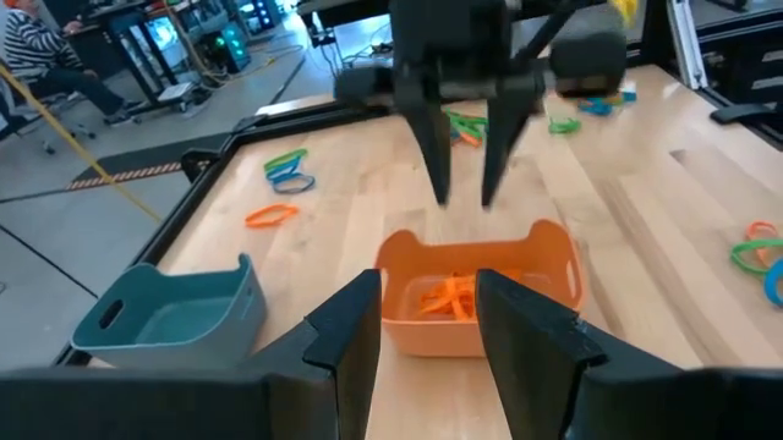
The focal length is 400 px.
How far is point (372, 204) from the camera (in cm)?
49.7
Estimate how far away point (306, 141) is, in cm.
69.3
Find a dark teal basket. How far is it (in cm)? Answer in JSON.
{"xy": [180, 322], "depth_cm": 40.6}
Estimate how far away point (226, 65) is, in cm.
432.8
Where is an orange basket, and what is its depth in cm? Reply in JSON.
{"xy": [536, 260], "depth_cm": 33.9}
